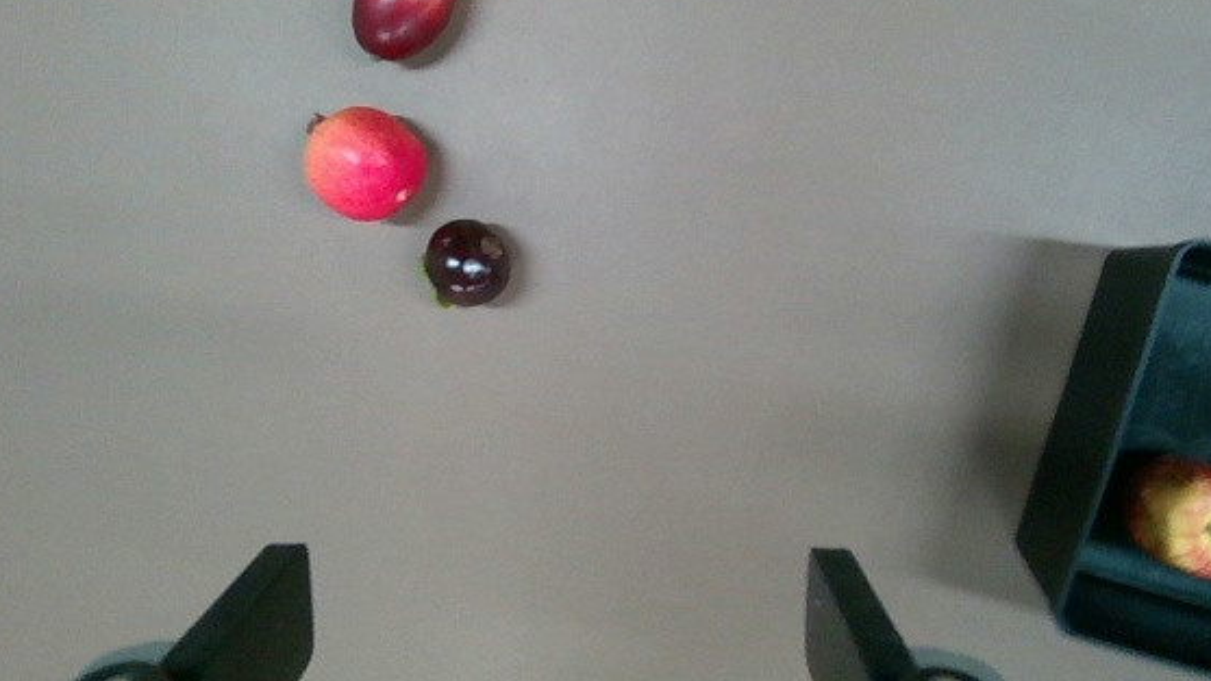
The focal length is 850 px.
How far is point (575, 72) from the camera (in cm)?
59.9
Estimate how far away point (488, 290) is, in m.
0.58
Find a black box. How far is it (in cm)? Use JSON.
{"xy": [1185, 360], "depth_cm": 56.2}
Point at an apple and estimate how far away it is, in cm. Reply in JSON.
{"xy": [1201, 518], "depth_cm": 50.5}
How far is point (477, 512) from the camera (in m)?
0.64
